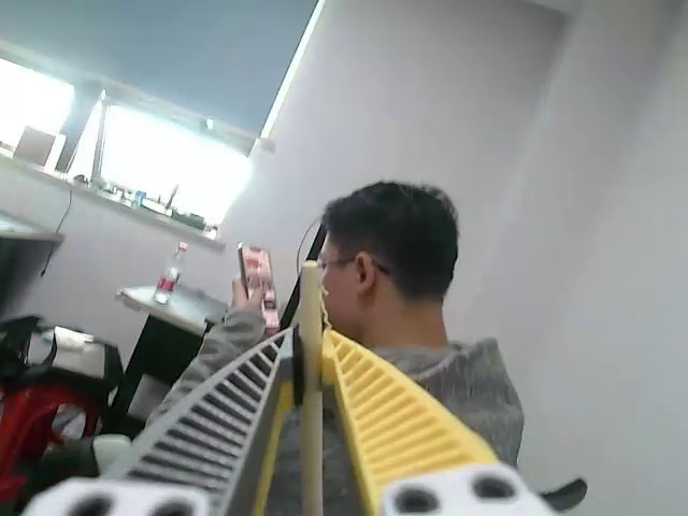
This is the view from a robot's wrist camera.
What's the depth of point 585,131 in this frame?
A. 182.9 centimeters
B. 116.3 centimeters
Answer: A
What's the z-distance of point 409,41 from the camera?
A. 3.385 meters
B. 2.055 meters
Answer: B
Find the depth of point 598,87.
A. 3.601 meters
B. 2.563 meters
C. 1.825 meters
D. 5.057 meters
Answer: C
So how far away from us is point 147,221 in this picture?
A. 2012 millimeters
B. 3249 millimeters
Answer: A
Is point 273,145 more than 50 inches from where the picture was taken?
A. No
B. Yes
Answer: B
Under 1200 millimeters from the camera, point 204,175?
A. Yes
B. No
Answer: B
